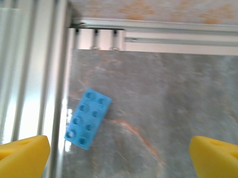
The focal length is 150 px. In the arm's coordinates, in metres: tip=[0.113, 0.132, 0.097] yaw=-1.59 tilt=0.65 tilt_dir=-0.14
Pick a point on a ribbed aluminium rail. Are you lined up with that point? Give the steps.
Ribbed aluminium rail: at (33, 74)
Spot straight below the gripper: (113, 131)
Offset right in the picture ≈ -0.104 m
Offset up in the picture ≈ 0.075 m
Picture right, in the arm's axes = (cos(yaw), sin(yaw)) = (cos(-1.59), sin(-1.59)) = (-0.019, -1.000)
Picture up, in the arm's axes = (-sin(yaw), cos(yaw)) = (1.000, -0.019)
Move = offset right · picture right + offset up · picture up = -0.104 · (-0.019, -1.000) + 0.075 · (1.000, -0.019) = (0.077, 0.103) m
Target = tip + move = (0.113, 0.132) + (0.077, 0.103) = (0.190, 0.235) m
Length of the move = √(0.077² + 0.103²) = 0.129 m
Lined up (within 0.02 m)? 0.129 ≥ 0.02, so no
